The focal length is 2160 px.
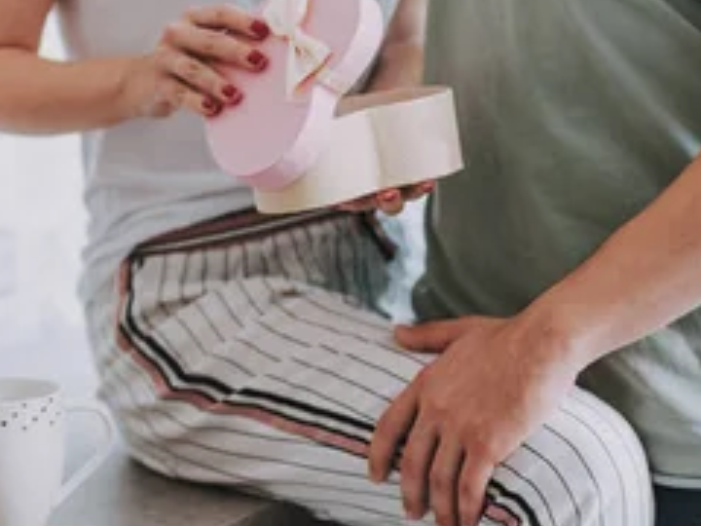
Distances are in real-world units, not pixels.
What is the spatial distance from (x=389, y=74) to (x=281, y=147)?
0.38m

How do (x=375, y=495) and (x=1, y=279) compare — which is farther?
(x=1, y=279)

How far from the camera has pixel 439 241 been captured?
1535mm

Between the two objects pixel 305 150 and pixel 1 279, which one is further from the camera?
pixel 1 279

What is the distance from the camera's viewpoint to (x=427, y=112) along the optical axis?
1.37 metres

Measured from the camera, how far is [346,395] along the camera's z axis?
1.39 meters

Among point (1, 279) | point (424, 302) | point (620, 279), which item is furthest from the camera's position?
point (1, 279)

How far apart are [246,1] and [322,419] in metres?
0.33

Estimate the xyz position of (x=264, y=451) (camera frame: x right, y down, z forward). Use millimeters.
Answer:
(-57, 125, 1431)

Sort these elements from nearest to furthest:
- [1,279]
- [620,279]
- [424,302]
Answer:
[620,279], [424,302], [1,279]

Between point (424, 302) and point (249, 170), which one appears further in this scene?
point (424, 302)

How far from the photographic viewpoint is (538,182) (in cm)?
143

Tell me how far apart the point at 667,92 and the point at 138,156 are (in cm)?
40

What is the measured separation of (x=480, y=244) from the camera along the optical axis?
1.48m

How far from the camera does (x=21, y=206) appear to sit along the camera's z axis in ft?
6.70

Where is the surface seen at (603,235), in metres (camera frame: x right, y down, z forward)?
(0.16, -0.02, 1.41)

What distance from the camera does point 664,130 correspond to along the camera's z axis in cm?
137

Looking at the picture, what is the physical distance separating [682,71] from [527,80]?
106 mm

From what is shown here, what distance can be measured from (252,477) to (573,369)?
27 centimetres

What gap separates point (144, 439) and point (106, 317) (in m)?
0.10

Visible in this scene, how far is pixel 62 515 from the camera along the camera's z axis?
1.46 m

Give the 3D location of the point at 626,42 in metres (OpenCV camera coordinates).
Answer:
(0.17, -0.14, 1.37)

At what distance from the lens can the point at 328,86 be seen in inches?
51.2
